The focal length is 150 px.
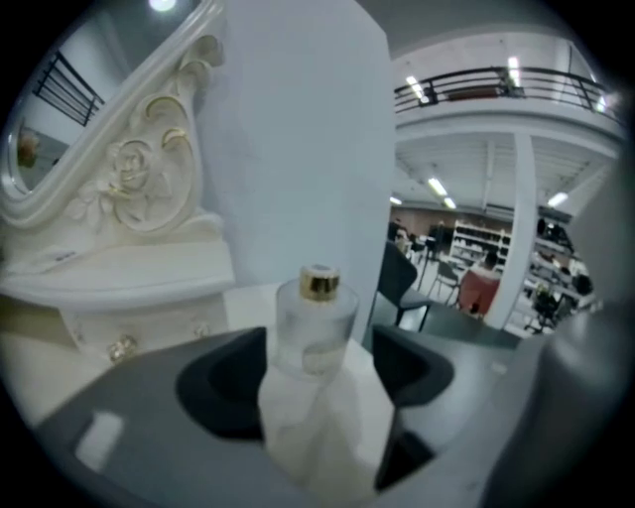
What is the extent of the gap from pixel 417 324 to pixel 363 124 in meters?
1.905

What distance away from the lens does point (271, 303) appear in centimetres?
23.0

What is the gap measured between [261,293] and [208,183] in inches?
8.08

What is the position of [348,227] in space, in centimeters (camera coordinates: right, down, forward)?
(8.2, -7.1, 39.6)

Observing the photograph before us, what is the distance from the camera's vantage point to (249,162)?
8.66 inches

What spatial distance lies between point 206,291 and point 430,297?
10.139 feet

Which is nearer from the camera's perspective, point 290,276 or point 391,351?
point 391,351

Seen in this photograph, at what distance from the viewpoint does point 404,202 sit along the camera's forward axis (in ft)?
14.067

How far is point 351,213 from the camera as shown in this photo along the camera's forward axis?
39.0cm

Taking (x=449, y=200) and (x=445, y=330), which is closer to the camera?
(x=445, y=330)

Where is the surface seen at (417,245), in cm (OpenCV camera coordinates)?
(306.7, -25.7, 415.7)

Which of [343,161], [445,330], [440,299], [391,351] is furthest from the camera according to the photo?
[440,299]

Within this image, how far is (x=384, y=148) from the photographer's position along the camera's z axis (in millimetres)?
412

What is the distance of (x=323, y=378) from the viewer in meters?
0.114

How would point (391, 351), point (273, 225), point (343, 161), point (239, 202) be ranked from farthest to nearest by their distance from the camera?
point (343, 161), point (273, 225), point (239, 202), point (391, 351)

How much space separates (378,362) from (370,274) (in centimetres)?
46.9

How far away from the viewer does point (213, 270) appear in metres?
0.105

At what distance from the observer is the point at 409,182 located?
3427mm

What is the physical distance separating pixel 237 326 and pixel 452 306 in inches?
115.74

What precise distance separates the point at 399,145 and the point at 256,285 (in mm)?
3173

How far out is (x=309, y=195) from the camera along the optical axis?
0.304 meters

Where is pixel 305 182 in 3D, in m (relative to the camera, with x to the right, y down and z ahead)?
(-0.028, -0.148, 0.290)

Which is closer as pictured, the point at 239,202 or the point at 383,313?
the point at 239,202
